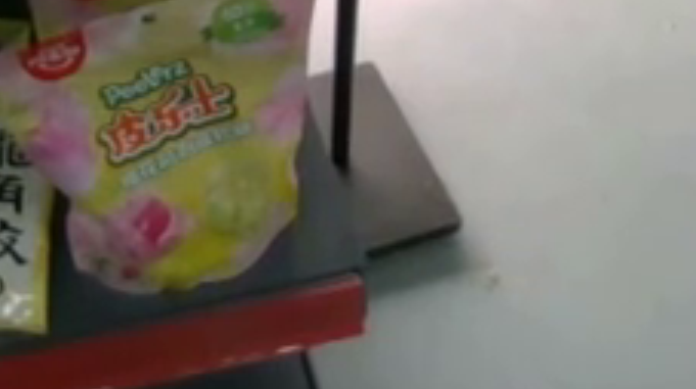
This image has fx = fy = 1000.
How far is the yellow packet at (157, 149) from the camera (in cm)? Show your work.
True size ≈ 15.9 cm
Edges: (51, 180), (305, 107)
Size in the image = √((305 - 51)² + (180 - 107)²) = 264 px
Depth = focal length · true size / size in the image = 1000 · 15.9 / 264 = 60.2 cm
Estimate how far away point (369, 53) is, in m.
1.612
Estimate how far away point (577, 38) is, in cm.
162.7
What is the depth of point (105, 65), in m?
0.561
